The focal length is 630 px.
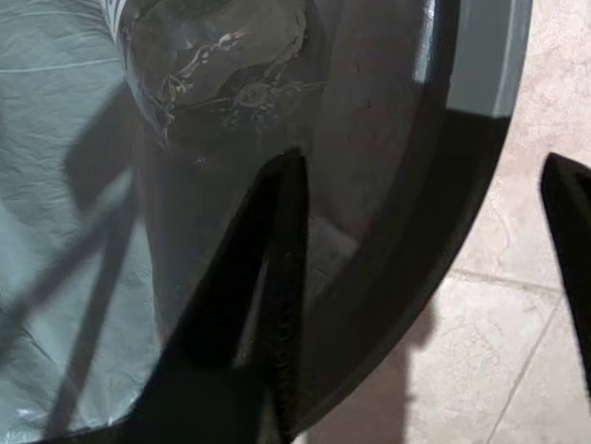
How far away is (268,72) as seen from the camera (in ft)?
0.498

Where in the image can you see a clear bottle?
[222,46]

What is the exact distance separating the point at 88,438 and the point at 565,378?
476 mm

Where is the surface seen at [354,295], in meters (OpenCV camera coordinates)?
(0.012, 0.015, 0.130)

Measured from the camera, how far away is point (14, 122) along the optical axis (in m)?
0.201

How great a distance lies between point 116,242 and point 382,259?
0.085m

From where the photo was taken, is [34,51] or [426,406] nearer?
[34,51]

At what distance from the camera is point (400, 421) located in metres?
0.545

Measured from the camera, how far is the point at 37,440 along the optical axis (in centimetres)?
16.4

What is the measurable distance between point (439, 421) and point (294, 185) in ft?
1.625

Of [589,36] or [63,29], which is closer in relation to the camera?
[63,29]

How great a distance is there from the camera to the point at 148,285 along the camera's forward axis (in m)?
0.174

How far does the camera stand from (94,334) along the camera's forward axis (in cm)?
17.1

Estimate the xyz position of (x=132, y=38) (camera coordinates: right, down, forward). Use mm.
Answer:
(-42, -48, 170)

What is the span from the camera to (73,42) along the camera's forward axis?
21.5cm

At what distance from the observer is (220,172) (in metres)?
0.160

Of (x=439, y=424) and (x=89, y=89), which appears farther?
(x=439, y=424)

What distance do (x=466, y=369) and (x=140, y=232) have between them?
40.7cm
